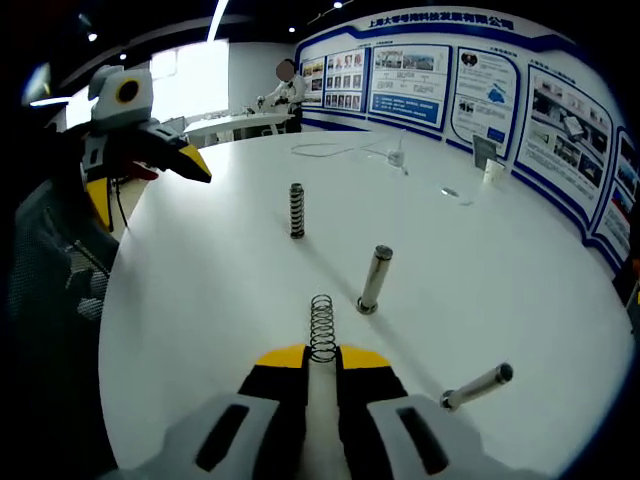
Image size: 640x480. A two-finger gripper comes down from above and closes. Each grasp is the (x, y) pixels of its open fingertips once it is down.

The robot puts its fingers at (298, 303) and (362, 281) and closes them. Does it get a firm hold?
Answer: No

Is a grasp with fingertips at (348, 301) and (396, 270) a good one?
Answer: Yes

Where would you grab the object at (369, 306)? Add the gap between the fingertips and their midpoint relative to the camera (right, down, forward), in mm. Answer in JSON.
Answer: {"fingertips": [[345, 295], [397, 273]], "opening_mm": 47, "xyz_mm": [35, 26, 143]}

